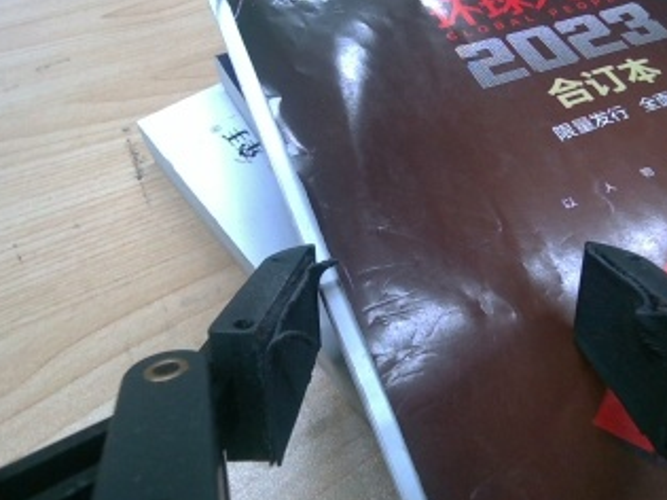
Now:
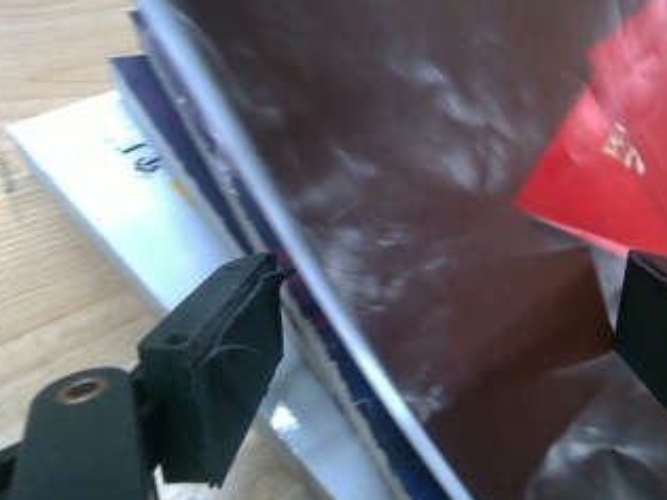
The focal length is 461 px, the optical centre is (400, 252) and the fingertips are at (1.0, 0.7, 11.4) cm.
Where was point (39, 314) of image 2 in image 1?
[164, 285]
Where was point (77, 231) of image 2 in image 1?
[192, 212]
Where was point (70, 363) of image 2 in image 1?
[189, 328]
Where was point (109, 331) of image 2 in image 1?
[219, 301]
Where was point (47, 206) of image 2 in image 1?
[168, 190]
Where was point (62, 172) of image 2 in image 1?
[179, 160]
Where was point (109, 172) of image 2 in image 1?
[216, 158]
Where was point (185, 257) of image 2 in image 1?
[280, 235]
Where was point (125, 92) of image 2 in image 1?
[228, 85]
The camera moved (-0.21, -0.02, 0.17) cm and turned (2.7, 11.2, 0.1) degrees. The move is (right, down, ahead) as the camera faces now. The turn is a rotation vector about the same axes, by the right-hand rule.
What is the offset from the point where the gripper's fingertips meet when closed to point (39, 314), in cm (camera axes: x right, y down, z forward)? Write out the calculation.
In image 1: (164, 285)
Lens distortion: small
Without the rotation = (164, 285) rotated by (-2.7, -11.2, -0.1) degrees = (34, 314)
Parallax in x = 34 - 39 = -5 px, too small to triangulate
Depth ≈ 12.9 cm
Right of the camera = (x - centre x) * depth / focal length = (39 - 400) * 12.9 / 461 = -10.1 cm
Down from the camera = (y - centre y) * depth / focal length = (314 - 252) * 12.9 / 461 = 1.7 cm
Offset = (right, down, depth) - fingertips = (-10.1, 1.7, 12.9) - (1.0, 0.7, 11.4) = (-11.1, 1.0, 1.5) cm
Between the fingers? no
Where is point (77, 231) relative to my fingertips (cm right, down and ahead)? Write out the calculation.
In image 1: (192, 212)
Lens distortion: small
Without the rotation = (192, 212) rotated by (-2.7, -11.2, -0.1) degrees = (72, 231)
Parallax in x = 72 - 77 = -5 px, too small to triangulate
Depth ≈ 14.5 cm
Right of the camera = (x - centre x) * depth / focal length = (77 - 400) * 14.5 / 461 = -10.2 cm
Down from the camera = (y - centre y) * depth / focal length = (231 - 252) * 14.5 / 461 = -0.7 cm
Offset = (right, down, depth) - fingertips = (-10.2, -0.7, 14.5) - (1.0, 0.7, 11.4) = (-11.2, -1.4, 3.1) cm
Between the fingers? no
